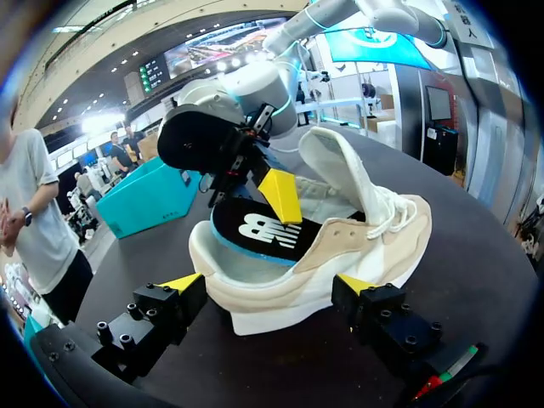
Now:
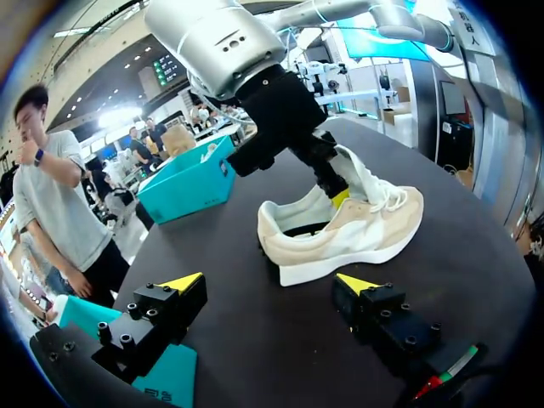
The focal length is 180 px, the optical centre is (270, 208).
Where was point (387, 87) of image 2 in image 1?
[370, 95]
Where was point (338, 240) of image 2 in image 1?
[315, 285]
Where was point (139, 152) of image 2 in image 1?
[119, 159]
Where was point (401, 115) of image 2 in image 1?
[385, 122]
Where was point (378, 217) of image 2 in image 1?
[378, 243]
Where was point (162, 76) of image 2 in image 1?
[147, 83]
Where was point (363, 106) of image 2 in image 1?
[344, 115]
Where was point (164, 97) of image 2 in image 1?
[147, 104]
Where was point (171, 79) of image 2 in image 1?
[155, 86]
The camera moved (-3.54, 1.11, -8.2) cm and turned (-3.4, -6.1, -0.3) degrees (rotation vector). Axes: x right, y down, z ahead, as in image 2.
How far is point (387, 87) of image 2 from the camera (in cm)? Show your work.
In image 1: (370, 95)
Lens distortion: too large to triangulate
Depth by eye ≈ 211.6 cm
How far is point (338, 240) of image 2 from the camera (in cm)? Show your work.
In image 1: (315, 285)
Lens distortion: too large to triangulate
Depth by eye ≈ 20.3 cm
